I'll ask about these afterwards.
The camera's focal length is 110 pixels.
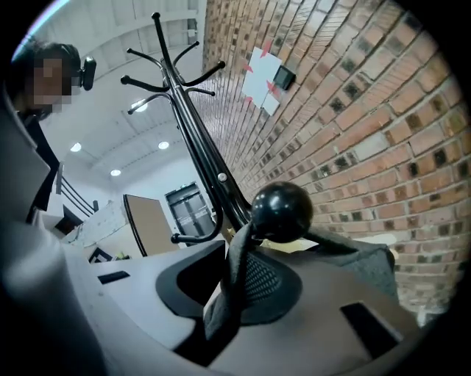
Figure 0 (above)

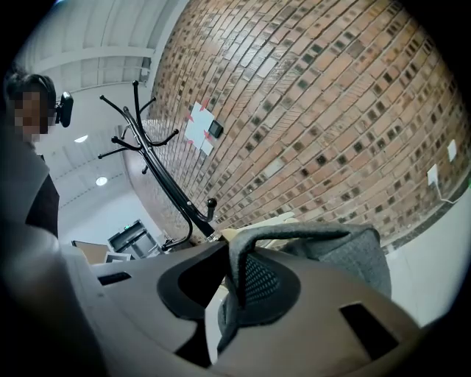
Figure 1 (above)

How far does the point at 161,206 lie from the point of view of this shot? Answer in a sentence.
It's roughly 7.1 ft from the lens.
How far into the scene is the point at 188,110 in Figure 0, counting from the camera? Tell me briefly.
Around 0.6 ft.
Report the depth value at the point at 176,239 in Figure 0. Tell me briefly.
Somewhere near 0.6 ft.
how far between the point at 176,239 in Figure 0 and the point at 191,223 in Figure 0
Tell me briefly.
Around 17.2 ft.
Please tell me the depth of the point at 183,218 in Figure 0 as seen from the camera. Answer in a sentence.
It's roughly 15.7 ft from the lens.
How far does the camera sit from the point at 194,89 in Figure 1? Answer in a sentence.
It's about 2.0 ft away.
